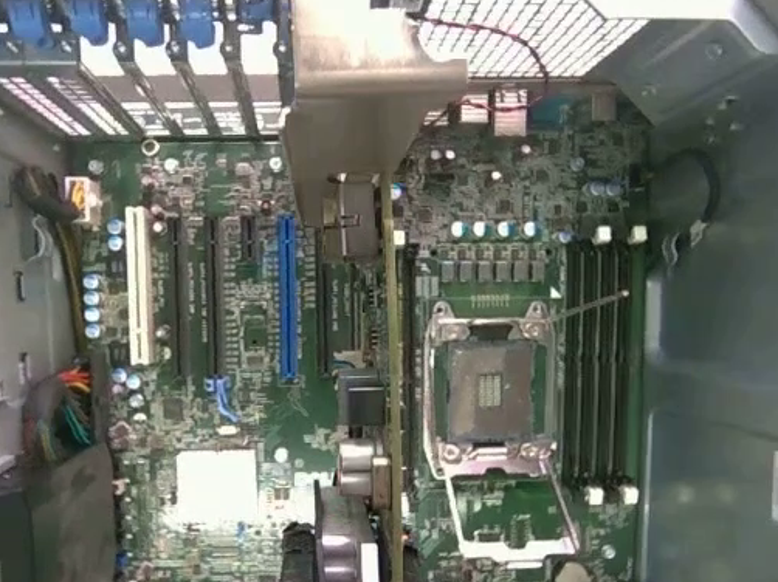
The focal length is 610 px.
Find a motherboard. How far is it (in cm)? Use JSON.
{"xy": [220, 310], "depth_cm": 34.1}
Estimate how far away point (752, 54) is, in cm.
22.0
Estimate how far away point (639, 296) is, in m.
0.350
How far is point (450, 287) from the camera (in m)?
0.347
